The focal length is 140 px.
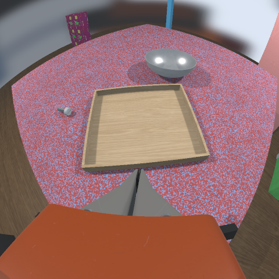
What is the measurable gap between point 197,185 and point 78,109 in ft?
1.22

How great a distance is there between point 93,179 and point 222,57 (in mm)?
814

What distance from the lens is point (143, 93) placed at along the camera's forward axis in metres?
0.41

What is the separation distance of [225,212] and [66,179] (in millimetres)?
340

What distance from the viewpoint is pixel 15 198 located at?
42.65 inches

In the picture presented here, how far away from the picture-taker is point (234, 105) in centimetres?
38.4

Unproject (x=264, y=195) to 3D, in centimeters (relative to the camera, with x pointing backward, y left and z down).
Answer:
(-98.7, -124.6, 57.1)

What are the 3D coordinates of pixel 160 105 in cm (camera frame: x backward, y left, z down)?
(-38.2, -5.7, -9.3)

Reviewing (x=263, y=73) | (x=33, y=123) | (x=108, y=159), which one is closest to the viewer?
(x=108, y=159)

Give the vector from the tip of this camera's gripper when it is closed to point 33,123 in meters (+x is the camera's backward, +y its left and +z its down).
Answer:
(-0.242, 0.344, -0.084)

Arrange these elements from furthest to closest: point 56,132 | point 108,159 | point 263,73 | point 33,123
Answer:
1. point 263,73
2. point 33,123
3. point 56,132
4. point 108,159

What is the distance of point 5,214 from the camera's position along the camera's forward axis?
967 millimetres

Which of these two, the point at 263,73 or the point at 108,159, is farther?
the point at 263,73

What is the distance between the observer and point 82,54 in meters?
0.63

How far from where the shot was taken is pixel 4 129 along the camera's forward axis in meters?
1.65

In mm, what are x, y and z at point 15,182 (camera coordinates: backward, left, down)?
(-1185, 1446, 484)

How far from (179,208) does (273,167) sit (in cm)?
172.7

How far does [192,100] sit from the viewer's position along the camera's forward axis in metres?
0.40

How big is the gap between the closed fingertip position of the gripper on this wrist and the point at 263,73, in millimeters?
904

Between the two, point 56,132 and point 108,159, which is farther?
point 56,132

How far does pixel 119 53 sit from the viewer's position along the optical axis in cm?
59.7

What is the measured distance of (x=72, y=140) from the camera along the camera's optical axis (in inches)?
13.19

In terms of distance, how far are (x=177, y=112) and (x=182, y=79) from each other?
169 mm

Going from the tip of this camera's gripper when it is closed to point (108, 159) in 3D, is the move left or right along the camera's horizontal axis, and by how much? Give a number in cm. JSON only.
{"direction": "left", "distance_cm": 6.5}

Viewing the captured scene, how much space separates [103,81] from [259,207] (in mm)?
1599
